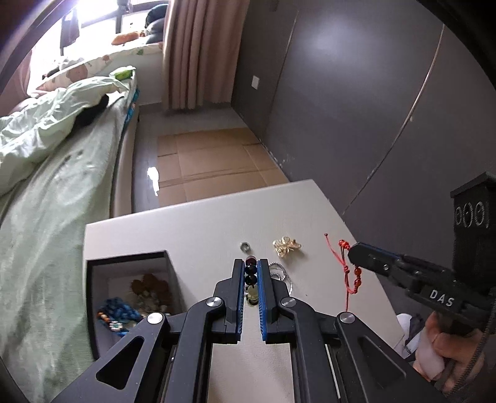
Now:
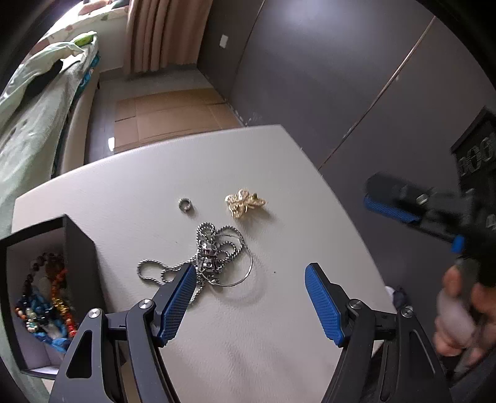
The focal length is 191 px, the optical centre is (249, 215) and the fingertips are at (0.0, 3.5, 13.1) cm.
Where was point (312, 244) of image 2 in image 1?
[336, 278]
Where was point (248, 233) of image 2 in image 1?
[289, 267]
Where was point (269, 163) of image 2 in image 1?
[304, 214]
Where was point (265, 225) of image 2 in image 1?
[301, 262]
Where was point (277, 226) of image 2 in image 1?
[310, 263]
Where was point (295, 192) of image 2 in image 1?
[324, 237]
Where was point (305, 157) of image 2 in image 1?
[332, 207]
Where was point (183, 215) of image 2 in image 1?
[243, 253]
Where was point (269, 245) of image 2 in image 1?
[304, 276]
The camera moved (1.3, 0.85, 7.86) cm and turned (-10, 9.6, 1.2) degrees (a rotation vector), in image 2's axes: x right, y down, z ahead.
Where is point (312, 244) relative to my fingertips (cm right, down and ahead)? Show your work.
Match in image 1: (336, 278)
Lens distortion: too large to triangulate
Estimated depth ≈ 20.7 cm
Right of the camera ≈ 7.2 cm
Down from the camera ≈ 3.3 cm
From the fingertips = (right, down, depth) − fingertips = (7.2, 3.3, 20.7) − (0.0, 3.5, 13.1) = (7.2, -0.2, 7.6) cm
Between the fingers? no
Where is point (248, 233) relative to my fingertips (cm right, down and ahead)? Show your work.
Match in image 1: (289, 267)
Lens distortion: small
Without the rotation = (289, 267) rotated by (10, -9.6, -1.2) degrees = (256, 231)
Parallax in x = 256 − 248 = 8 px, too small to triangulate
Estimated depth ≈ 19.3 cm
Right of the camera = (x − centre x) × depth / focal length = (248 − 249) × 19.3 / 191 = -0.1 cm
Down from the camera = (y − centre y) × depth / focal length = (233 − 215) × 19.3 / 191 = 1.8 cm
From the fingertips = (right, down, depth) − fingertips = (-0.1, 1.8, 19.3) − (0.0, 3.5, 13.1) = (-0.1, -1.7, 6.2) cm
Between the fingers? no
